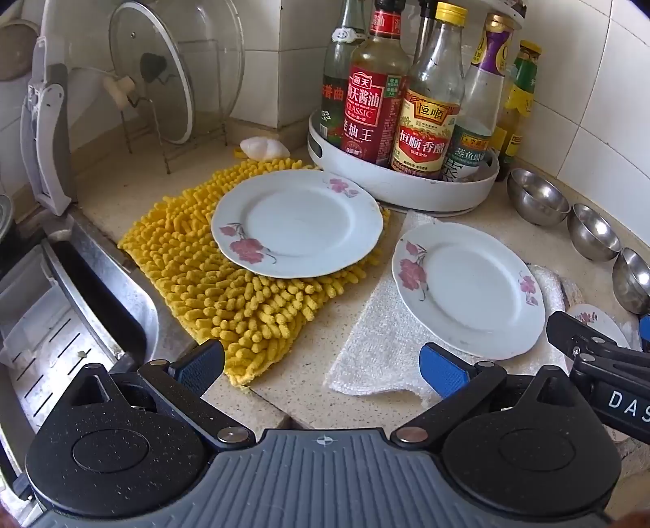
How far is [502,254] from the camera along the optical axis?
304 mm

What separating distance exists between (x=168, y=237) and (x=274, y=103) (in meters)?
0.255

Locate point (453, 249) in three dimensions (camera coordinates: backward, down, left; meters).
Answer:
(-0.310, -0.026, -0.142)

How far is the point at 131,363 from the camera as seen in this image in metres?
0.204

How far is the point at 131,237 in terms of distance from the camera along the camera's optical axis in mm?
273

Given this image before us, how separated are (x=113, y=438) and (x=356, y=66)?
33.3 centimetres

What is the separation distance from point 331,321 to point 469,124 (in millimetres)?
265

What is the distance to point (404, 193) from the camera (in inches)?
13.00

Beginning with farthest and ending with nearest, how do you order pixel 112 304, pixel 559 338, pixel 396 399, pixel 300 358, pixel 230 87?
1. pixel 230 87
2. pixel 112 304
3. pixel 300 358
4. pixel 396 399
5. pixel 559 338

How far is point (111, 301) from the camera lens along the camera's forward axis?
260mm

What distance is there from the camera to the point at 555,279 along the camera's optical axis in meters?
0.275

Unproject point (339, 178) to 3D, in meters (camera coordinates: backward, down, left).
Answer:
(-0.349, -0.113, -0.019)

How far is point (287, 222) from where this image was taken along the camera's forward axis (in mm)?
306

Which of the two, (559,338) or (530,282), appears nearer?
(559,338)

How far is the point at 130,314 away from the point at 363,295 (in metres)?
0.228

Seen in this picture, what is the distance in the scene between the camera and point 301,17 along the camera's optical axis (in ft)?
1.011

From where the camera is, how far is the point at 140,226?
285 millimetres

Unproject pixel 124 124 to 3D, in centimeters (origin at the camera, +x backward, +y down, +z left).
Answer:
(-39.6, -26.0, 34.7)

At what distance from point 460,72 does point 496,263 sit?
0.698ft

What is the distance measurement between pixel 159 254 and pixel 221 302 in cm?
9.7

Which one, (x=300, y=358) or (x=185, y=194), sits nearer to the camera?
(x=300, y=358)

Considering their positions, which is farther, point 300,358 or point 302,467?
point 300,358

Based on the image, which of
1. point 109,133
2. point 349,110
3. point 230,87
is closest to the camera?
point 349,110
